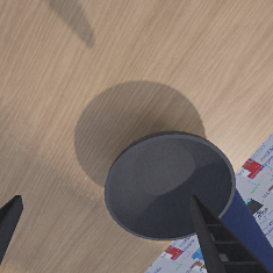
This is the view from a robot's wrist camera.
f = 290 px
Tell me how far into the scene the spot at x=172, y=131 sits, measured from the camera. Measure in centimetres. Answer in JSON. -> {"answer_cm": 21.7}
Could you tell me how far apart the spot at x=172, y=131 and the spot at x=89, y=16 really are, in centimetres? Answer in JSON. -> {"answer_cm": 10.4}
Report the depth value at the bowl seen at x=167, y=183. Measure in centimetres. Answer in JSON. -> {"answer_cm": 27.2}
